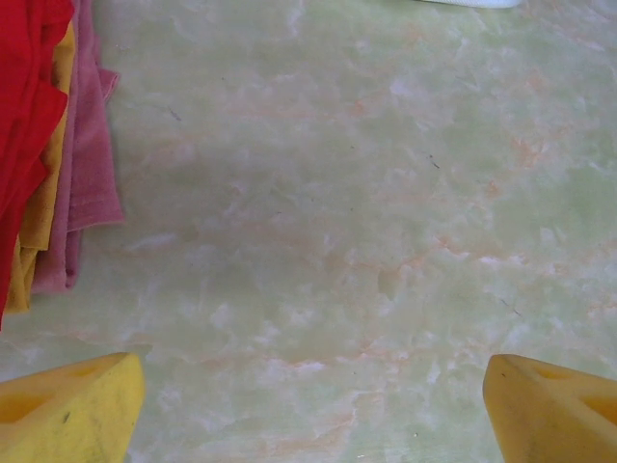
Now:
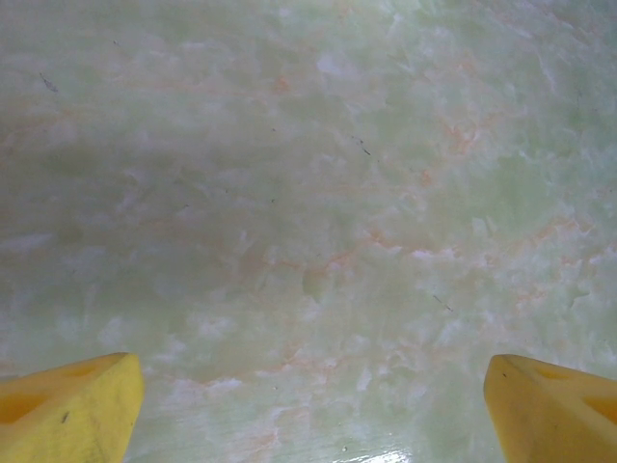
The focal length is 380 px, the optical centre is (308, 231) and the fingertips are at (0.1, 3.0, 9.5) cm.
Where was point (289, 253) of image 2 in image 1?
[366, 255]
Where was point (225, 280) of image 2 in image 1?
[311, 276]
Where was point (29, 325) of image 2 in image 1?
[159, 306]
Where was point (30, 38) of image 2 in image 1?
[161, 79]
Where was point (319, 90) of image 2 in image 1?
[392, 110]
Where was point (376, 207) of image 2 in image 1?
[445, 216]
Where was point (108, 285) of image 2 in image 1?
[218, 277]
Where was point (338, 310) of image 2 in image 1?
[410, 307]
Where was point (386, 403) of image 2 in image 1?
[454, 396]
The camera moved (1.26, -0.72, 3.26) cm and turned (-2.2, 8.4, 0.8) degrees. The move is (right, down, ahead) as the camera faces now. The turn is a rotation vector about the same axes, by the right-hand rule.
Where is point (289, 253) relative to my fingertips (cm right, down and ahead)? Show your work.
Same point in image 1: (366, 255)
Lens distortion: small
Corrected for the turn = (366, 255) rotated by (2.2, -8.4, -0.8) degrees = (310, 240)
Shift in x = 310 - 289 = 21 px
Pixels from centre = 310 - 308 = 2 px
Depth = (focal length · move right - pixels from centre · move ahead) / shift = (380 · 1.26 - 2 · 3.26) / 21 = (478.8 - 6.52) / 21 = 472.28 / 21 = 22.5 cm
Right of the camera = (x - centre x) · depth / focal length = (289 - 308) · 22.5 / 380 = -1.1 cm
Down from the camera = (y - centre y) · depth / focal length = (253 - 231) · 22.5 / 380 = 1.3 cm
Offset = (right, down, depth) - fingertips = (-1.1, 1.3, 22.5) - (0.1, 3.0, 9.5) = (-1.2, -1.7, 13.0) cm
Between the fingers? no
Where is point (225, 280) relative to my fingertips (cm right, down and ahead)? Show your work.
Same point in image 1: (311, 276)
Lens distortion: small
Corrected for the turn = (311, 276) rotated by (2.2, -8.4, -0.8) degrees = (256, 262)
Shift in x = 256 - 225 = 31 px
Pixels from centre = 256 - 308 = -52 px
Depth = (focal length · move right - pixels from centre · move ahead) / shift = (380 · 1.26 - (-52) · 3.26) / 31 = (478.8 - (-169.52)) / 31 = 648.32 / 31 = 20.9 cm
Right of the camera = (x - centre x) · depth / focal length = (225 - 308) · 20.9 / 380 = -4.6 cm
Down from the camera = (y - centre y) · depth / focal length = (280 - 231) · 20.9 / 380 = 2.7 cm
Offset = (right, down, depth) - fingertips = (-4.6, 2.7, 20.9) - (0.1, 3.0, 9.5) = (-4.7, -0.3, 11.4) cm
Between the fingers? no
